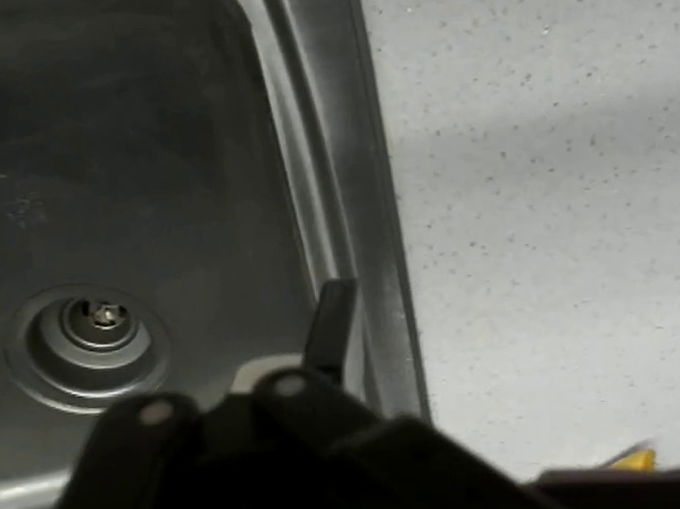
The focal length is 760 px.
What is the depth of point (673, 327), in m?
0.470
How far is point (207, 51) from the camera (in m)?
0.452
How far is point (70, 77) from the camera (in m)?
0.453
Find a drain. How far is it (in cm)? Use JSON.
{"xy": [88, 345], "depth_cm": 57.8}
